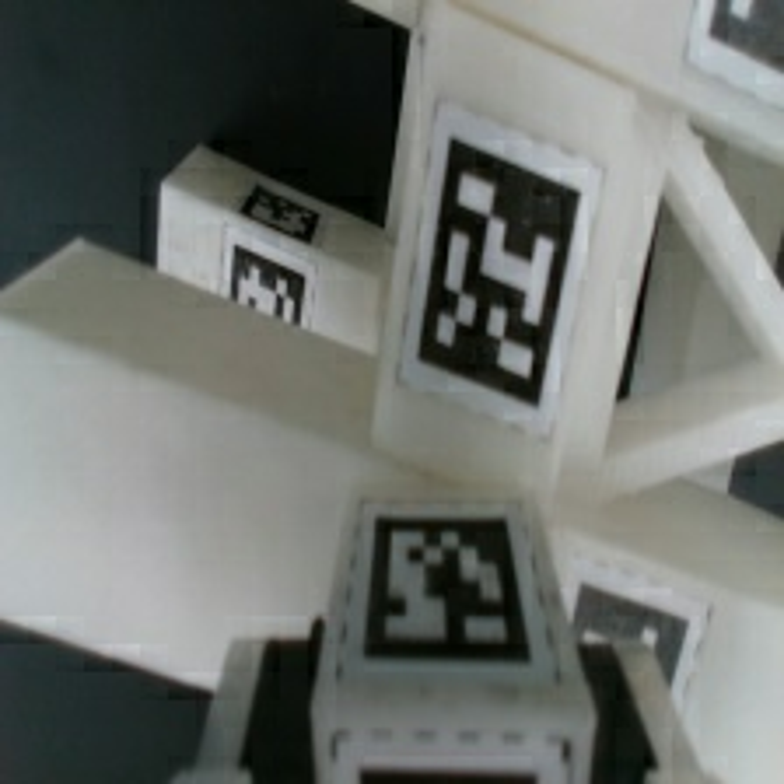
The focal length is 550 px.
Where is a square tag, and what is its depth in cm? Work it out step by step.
Pixel: (502, 250)
Endpoints: (417, 254), (575, 284)
Span in the image = sqrt((575 - 417)^2 + (284 - 254)^2) = 161 px
Actual span ≈ 2.4 cm
Depth = focal length * actual span / span in the image = 550 * 2.4 / 161 = 8.2 cm
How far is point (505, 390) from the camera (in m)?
0.087
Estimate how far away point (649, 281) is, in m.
0.175
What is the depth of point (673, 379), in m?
0.160
